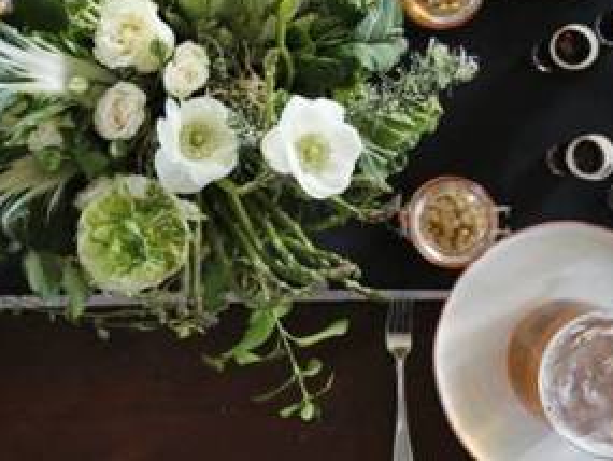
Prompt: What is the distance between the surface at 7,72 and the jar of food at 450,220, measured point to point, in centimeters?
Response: ~47.4 cm

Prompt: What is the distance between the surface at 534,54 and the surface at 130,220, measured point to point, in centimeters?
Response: ~52.0 cm

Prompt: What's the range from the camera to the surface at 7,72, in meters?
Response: ~1.128 m

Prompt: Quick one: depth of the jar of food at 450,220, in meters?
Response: ~1.390 m

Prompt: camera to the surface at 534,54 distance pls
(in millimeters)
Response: ~1421 mm

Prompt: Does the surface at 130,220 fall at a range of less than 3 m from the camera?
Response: Yep

